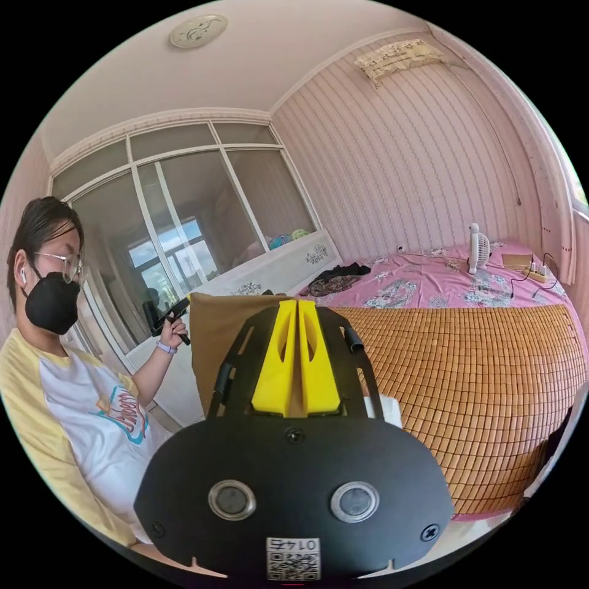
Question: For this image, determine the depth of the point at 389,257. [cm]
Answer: 148.3 centimetres

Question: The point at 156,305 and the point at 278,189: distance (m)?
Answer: 1.687 metres

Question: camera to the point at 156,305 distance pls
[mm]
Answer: 1023 millimetres

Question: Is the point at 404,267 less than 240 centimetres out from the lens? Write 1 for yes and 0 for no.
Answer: 1

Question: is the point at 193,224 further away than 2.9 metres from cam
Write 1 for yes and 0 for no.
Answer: 0

